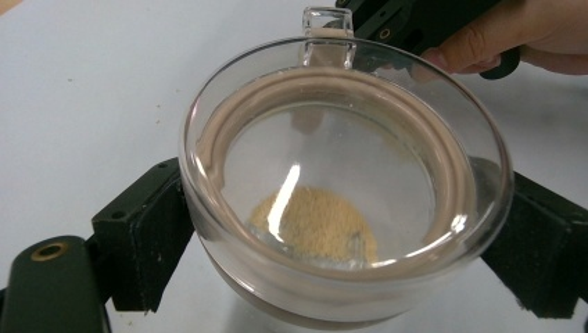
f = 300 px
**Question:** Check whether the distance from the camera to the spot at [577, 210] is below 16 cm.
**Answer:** Yes

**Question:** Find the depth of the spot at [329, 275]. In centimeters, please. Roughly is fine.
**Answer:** 7 cm

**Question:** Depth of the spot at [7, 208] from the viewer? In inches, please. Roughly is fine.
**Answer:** 7 in

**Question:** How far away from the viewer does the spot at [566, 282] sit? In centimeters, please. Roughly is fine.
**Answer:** 7 cm

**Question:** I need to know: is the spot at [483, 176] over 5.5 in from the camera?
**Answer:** No

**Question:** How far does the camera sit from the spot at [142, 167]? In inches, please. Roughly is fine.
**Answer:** 7 in

